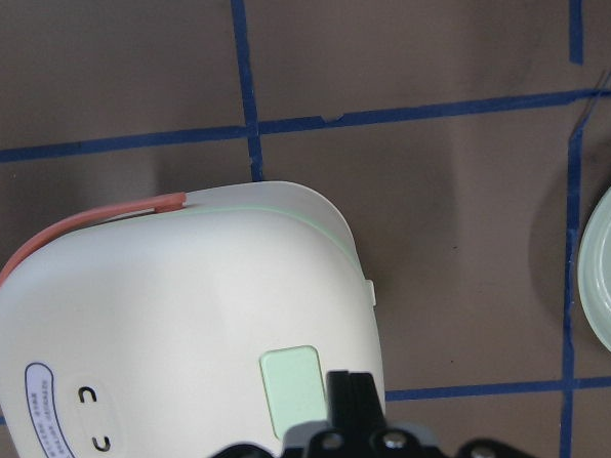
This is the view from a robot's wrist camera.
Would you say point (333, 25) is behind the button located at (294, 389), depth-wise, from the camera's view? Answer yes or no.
yes
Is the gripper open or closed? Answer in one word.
Closed
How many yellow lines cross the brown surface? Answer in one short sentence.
The lines on the surface are blue, not yellow.
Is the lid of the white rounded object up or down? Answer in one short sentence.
The lid is down and shut.
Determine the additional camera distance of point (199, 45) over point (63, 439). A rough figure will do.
5 in
